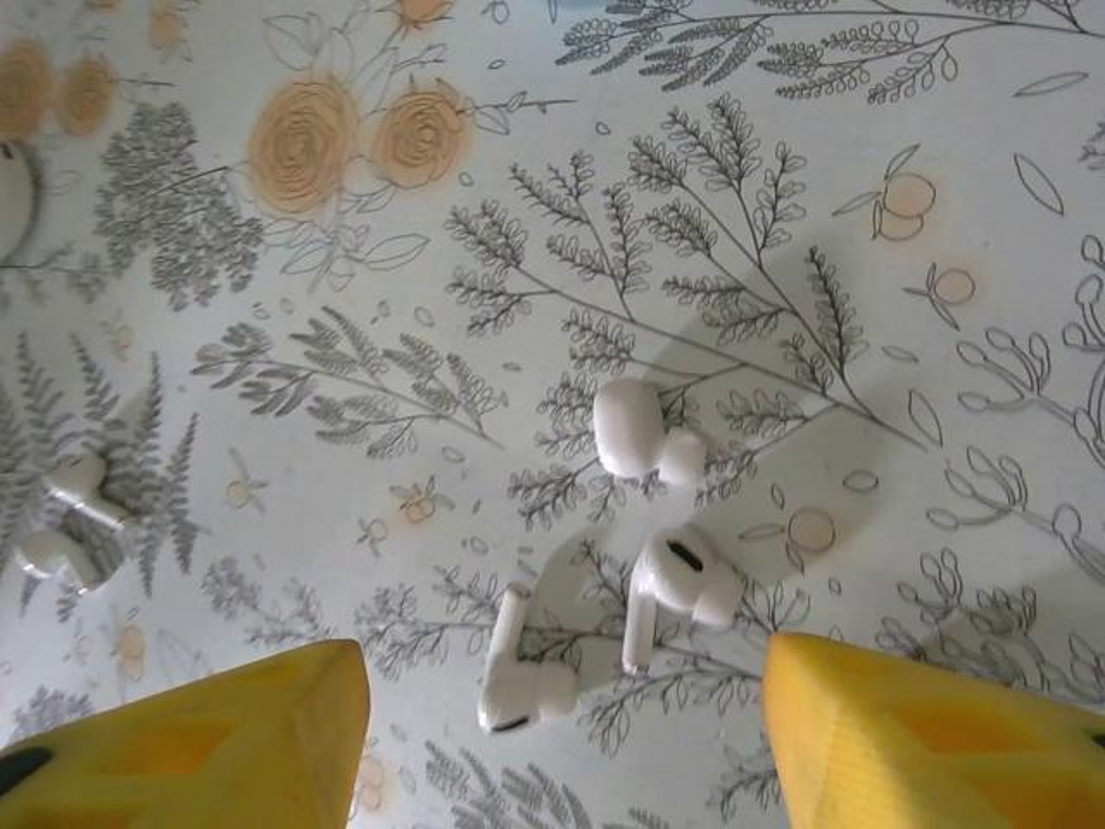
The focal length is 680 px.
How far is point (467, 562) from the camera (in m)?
0.17
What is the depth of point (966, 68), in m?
0.13
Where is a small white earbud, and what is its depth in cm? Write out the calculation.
Location: (75, 482)
Edges: (68, 461), (101, 524)
Size in the image = √((101 − 68)² + (524 − 461)²) = 71 px
True size ≈ 2.4 cm
Distance = focal length × true size ÷ size in the image = 680 × 2.4 ÷ 71 = 23.0 cm
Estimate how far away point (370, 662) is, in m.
0.18
